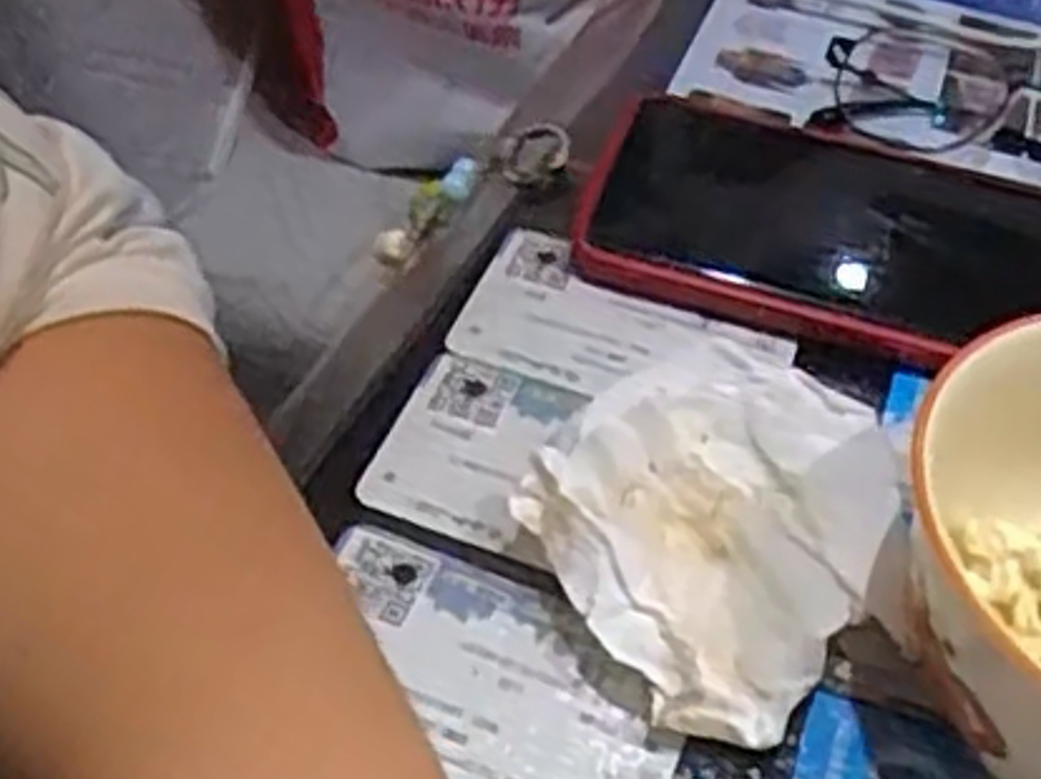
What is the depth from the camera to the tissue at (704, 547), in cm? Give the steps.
Edge pixels: (858, 403), (654, 724)
Real size parallel to the image plane ≈ 8.7 cm
Size in the image = √((858 − 654)² + (724 − 403)²) = 380 px
Focal length ≈ 1420 px
Distance from the camera = focal length × real size ÷ size in the image = 1420 × 8.7 ÷ 380 = 32.5 cm
